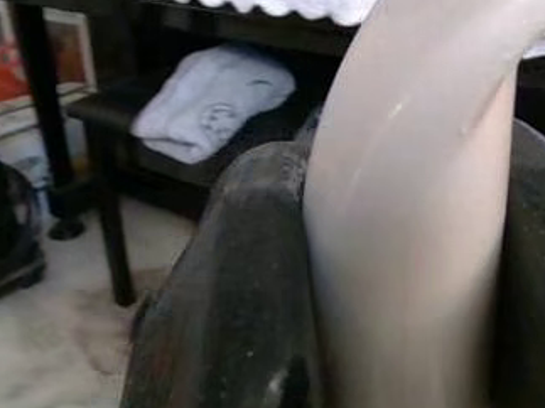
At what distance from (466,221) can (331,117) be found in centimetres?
1.6

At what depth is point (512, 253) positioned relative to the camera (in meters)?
0.07

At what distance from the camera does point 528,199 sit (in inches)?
2.75

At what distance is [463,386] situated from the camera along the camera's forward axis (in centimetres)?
7.3

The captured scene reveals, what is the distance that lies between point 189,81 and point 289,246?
101.8 centimetres

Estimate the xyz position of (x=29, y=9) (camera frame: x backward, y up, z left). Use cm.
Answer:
(-142.4, 40.4, 50.0)

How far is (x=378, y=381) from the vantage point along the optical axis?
72 millimetres

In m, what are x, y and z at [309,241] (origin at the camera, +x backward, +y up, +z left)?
(-0.072, -0.004, -0.004)

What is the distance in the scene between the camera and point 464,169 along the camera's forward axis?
0.196 feet

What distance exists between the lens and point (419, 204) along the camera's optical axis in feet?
0.20

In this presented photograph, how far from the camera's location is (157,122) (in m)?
1.02

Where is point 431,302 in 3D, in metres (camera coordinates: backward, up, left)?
(-0.066, -0.009, -0.015)

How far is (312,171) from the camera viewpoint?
2.71 inches

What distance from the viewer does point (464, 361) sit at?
7.1 cm

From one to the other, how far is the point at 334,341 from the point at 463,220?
0.065 ft
